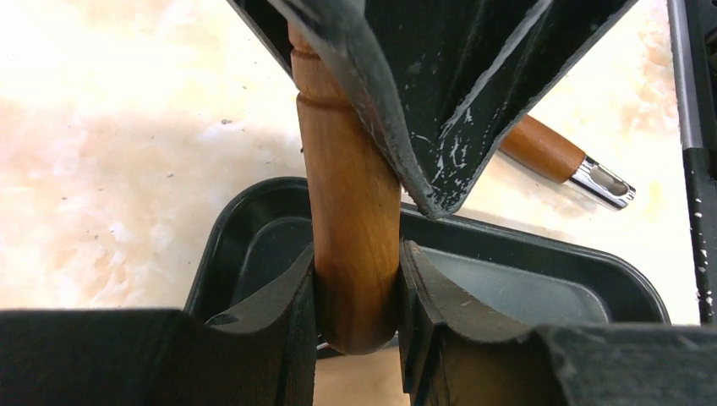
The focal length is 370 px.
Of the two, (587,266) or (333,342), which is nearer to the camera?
(333,342)

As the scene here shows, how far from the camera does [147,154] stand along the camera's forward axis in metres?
0.207

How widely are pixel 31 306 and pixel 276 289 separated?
166 mm

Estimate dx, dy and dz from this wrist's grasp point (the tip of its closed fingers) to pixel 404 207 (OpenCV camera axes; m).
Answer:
(0.023, -0.017, 0.058)

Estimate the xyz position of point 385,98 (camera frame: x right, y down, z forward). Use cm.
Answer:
(0.3, -1.7, 6.1)

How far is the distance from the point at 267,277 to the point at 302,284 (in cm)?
10.4

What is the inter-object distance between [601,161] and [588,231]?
5.1 cm

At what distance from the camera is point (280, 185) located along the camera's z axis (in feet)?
0.626

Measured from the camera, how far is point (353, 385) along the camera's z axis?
186 mm

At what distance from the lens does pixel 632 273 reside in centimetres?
19.5

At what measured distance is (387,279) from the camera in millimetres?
110

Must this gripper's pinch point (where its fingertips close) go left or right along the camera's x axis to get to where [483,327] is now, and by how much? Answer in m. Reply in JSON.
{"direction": "right", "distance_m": 0.024}

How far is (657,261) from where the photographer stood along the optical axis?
0.227m

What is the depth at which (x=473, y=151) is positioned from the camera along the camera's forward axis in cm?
9.3

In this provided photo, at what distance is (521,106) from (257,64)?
7.55 inches

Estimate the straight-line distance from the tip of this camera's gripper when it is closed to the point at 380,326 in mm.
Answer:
39

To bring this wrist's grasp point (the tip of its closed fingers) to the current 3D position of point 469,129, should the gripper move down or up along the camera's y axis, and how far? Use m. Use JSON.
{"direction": "up", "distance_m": 0.036}

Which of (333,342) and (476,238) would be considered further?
(476,238)

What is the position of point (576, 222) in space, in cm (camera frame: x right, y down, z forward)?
(13.3, 1.2, 22.8)

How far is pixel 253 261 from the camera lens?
19.8cm

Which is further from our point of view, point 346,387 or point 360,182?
point 346,387

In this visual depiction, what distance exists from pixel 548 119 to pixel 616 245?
3.62 inches

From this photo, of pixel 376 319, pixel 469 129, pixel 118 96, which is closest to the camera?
pixel 469 129

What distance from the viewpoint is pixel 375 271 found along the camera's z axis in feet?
0.345

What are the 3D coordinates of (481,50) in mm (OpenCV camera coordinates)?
(21, -28, 67)

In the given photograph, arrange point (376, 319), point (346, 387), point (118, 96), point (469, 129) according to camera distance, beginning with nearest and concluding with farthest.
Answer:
point (469, 129) → point (376, 319) → point (346, 387) → point (118, 96)

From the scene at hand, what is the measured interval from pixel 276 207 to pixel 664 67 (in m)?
0.304
